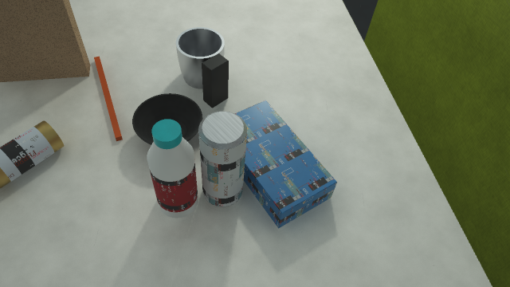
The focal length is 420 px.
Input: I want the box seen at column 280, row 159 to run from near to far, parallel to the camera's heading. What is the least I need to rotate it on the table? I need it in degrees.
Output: 38°.
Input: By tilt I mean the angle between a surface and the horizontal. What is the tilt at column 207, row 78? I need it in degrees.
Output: 90°.
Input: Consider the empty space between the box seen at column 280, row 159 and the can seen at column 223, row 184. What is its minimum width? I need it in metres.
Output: 0.006 m.
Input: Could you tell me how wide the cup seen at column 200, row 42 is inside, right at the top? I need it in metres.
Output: 0.065 m.
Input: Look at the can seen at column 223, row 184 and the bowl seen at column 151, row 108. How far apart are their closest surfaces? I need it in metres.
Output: 0.048 m.
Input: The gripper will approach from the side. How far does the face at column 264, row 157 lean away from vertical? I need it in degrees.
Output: 90°.
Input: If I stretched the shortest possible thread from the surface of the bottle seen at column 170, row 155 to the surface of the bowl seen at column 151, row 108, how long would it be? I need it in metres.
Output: 0.036 m.
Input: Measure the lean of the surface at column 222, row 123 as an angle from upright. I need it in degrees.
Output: 90°.
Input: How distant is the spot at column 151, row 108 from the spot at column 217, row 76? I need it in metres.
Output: 0.107 m.
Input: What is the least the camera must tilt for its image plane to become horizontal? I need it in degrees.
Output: 37°.
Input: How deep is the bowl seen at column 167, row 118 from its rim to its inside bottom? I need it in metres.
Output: 0.030 m.
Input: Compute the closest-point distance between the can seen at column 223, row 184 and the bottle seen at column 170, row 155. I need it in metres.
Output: 0.007 m.
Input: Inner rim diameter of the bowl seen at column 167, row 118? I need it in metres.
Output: 0.092 m.
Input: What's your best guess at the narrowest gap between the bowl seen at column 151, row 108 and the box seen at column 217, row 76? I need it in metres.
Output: 0.031 m.
